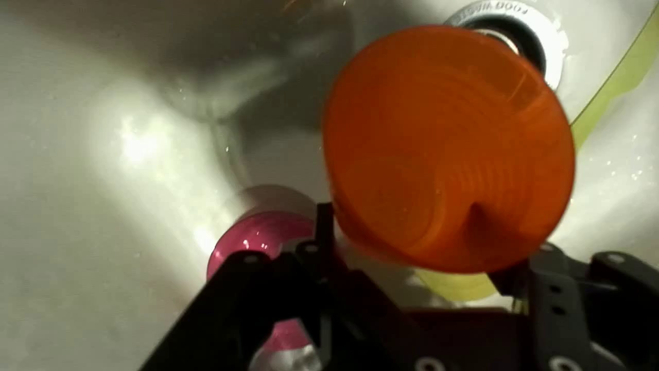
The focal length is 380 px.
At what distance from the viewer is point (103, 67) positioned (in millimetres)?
329

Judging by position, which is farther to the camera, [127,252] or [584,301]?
[127,252]

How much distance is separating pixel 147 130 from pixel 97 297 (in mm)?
148

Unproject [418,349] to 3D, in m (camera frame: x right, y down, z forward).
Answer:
(0.017, 0.031, 0.073)

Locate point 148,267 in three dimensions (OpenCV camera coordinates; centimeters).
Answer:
(-15.4, 6.8, 31.7)

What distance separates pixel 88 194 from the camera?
313mm

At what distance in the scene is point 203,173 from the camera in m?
0.345

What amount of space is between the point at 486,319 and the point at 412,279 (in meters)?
0.257

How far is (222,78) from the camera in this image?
329 millimetres

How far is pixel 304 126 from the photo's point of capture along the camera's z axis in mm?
336

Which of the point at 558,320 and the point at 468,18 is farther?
the point at 468,18

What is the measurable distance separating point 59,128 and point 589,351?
399 millimetres

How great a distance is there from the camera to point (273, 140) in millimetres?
338

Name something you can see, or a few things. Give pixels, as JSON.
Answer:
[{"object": "orange cup", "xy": [448, 145]}]

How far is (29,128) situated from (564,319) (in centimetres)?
39.8

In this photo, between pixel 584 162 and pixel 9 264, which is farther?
pixel 584 162

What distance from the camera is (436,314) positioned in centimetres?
9.6

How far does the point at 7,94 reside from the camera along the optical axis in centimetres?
32.2
